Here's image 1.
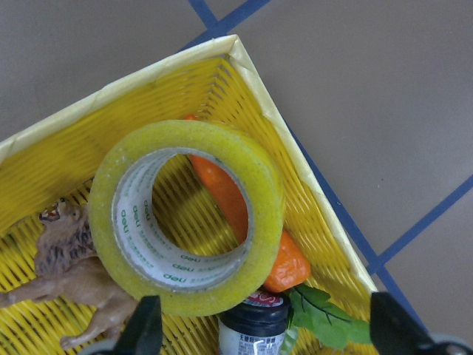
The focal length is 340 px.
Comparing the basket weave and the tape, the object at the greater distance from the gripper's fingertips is the basket weave.
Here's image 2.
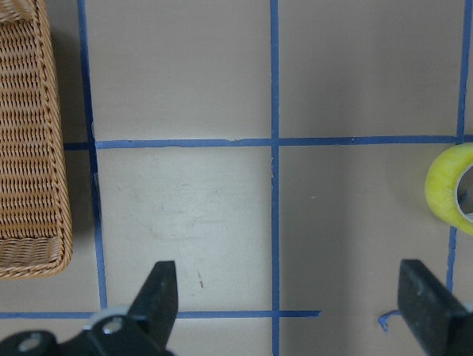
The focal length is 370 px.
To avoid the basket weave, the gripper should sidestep right.
